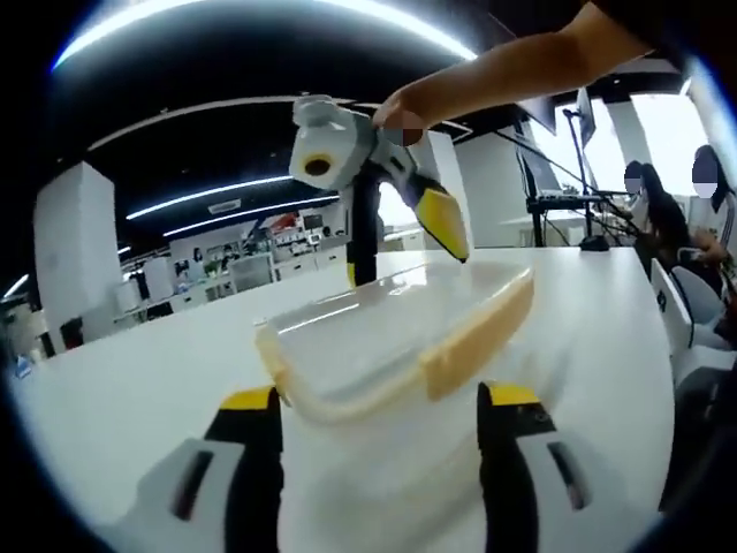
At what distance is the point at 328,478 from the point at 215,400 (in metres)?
0.17

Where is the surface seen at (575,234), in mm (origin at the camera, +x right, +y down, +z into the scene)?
(3055, -621, 2682)

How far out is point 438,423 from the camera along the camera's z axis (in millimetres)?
138

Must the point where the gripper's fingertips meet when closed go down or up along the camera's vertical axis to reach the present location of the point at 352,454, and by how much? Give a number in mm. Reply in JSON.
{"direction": "down", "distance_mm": 64}

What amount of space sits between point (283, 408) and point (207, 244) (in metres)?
6.35

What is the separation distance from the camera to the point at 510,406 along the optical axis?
0.250 ft

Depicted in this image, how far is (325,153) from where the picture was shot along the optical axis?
19.3 cm

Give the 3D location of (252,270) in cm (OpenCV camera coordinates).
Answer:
(-111.5, -5.0, 205.9)

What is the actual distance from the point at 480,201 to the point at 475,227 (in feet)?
2.02

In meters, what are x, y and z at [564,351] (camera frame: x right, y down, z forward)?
(0.173, 0.069, 0.160)

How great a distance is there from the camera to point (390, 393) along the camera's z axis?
77 millimetres

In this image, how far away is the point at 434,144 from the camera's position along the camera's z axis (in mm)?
4092

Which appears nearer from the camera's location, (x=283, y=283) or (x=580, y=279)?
(x=580, y=279)

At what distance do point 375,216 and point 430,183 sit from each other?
99mm

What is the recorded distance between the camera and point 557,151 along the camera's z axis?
10.139 feet

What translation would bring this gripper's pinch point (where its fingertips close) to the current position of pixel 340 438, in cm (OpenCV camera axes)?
(-2.0, 6.3, 1.6)

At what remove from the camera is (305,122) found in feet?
0.60

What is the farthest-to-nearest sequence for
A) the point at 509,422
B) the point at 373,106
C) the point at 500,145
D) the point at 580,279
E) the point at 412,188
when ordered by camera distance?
the point at 500,145
the point at 373,106
the point at 580,279
the point at 412,188
the point at 509,422

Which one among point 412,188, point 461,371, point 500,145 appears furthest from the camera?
point 500,145

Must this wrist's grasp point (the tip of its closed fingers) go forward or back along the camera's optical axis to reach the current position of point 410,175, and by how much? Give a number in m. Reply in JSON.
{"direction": "forward", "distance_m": 0.040}

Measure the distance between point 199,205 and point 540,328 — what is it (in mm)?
6264

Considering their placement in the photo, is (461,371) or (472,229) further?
(472,229)

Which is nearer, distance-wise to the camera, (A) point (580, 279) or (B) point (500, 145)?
(A) point (580, 279)

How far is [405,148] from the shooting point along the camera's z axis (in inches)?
6.68

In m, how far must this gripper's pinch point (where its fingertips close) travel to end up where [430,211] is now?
0.10

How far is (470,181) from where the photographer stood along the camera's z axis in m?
4.84

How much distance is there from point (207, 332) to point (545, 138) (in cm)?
538.0
